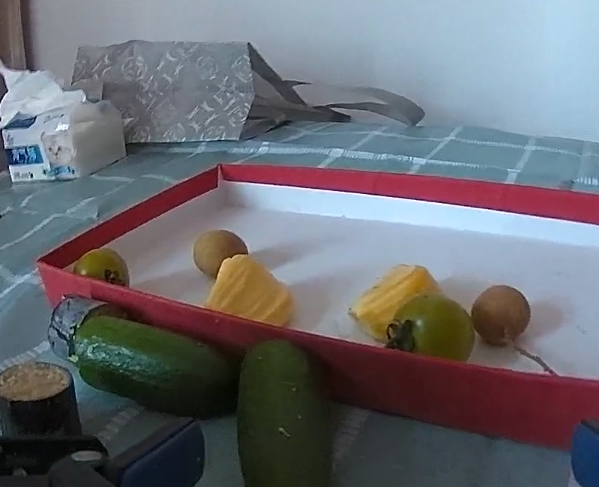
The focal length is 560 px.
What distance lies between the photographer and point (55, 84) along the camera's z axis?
1.960 ft

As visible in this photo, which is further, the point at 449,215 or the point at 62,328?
the point at 449,215

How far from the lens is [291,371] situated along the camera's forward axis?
19.2 cm

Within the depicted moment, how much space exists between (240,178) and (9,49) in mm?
1071

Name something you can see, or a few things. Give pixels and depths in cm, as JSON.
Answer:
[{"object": "dark sugarcane stub", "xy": [33, 401], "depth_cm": 18.0}, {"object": "red tray", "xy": [479, 403], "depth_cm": 17.8}]

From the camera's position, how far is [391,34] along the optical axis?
32.11 inches

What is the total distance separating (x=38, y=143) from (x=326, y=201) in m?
0.395

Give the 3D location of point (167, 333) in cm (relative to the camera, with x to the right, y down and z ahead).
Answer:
(-5.6, 3.6, 22.6)

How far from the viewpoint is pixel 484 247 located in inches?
12.84

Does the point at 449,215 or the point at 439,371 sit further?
the point at 449,215

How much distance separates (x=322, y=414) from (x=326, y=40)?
2.586ft

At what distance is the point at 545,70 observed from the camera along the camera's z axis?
0.723 meters

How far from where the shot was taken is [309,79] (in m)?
0.908

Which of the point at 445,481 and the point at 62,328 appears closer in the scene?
the point at 445,481

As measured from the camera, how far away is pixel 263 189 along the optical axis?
427 millimetres

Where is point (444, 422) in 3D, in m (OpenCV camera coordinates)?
(0.052, 0.065, 0.190)

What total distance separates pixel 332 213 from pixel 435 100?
50.1cm

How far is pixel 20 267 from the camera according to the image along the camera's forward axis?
0.387 m
